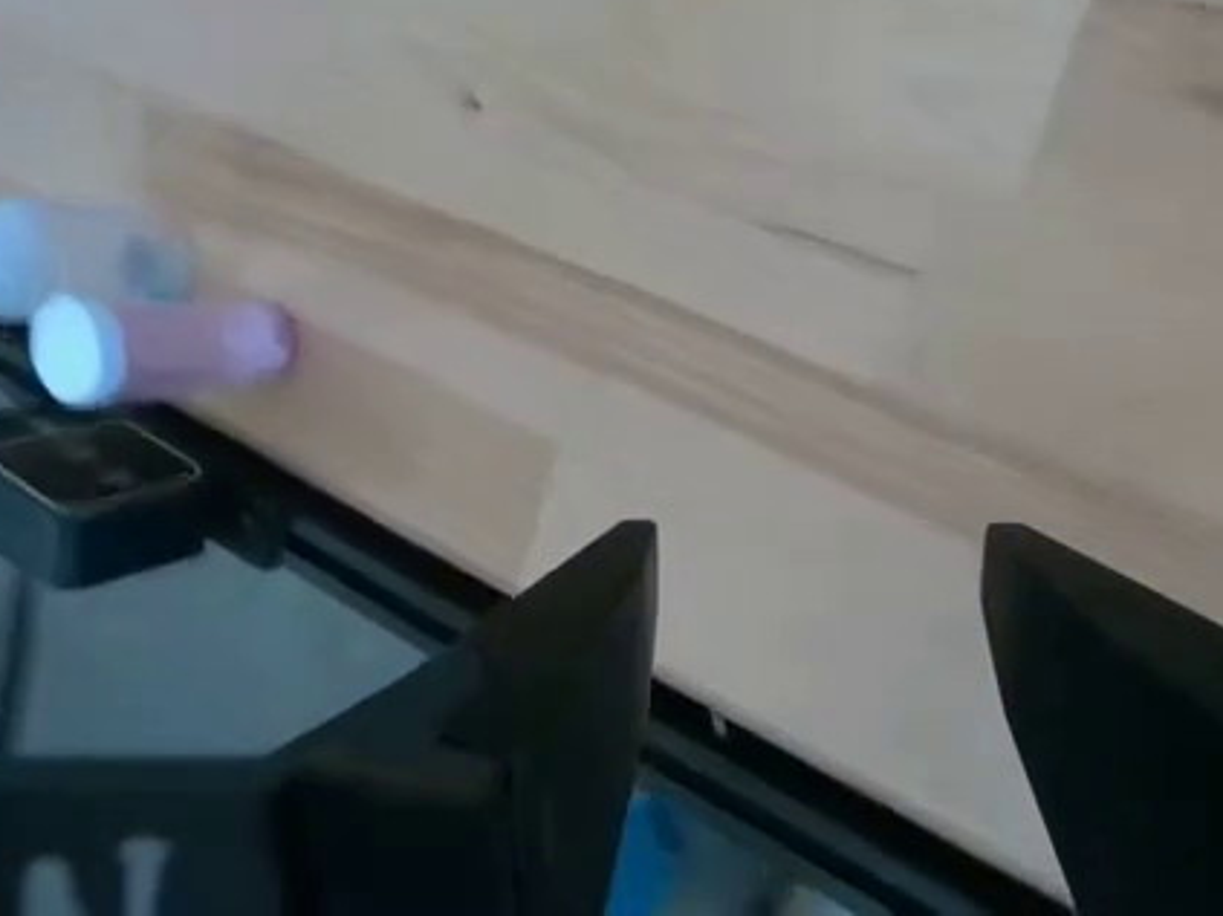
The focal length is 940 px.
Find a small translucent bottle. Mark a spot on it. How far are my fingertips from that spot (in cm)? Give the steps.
Where the fingertips would meet: pixel (829, 552), depth ~ 10.9 cm
Small translucent bottle: pixel (117, 351), depth ~ 23.3 cm
Ahead = object depth - fingertip depth = 23.3 - 10.9 = 12.4 cm
Right of the fingertips ~ -16.6 cm
Down from the fingertips ~ -2.9 cm
Distance = sqrt(ahead**2 + right**2 + down**2) = sqrt(12.4**2 + (-16.6)**2 + (-2.9)**2) = 20.9 cm
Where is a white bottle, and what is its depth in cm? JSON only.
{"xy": [1, 252], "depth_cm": 25.0}
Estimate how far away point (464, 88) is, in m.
0.253
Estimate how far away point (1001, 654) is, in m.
0.099
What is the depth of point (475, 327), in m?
0.261
